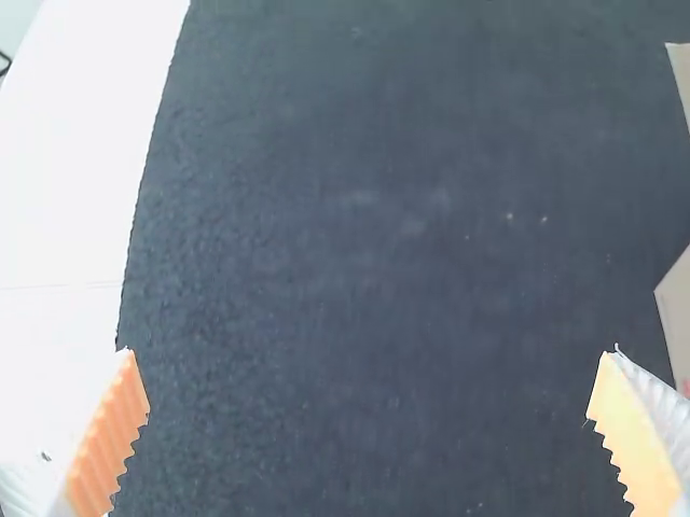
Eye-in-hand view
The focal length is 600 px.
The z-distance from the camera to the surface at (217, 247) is 42.3 centimeters.
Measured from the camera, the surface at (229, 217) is 43.3 centimeters away.
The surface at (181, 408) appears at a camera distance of 37.2 centimeters.
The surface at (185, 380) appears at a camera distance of 38.0 centimeters.
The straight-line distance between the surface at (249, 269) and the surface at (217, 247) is 3.3 centimeters.
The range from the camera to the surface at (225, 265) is 41.6 centimeters.
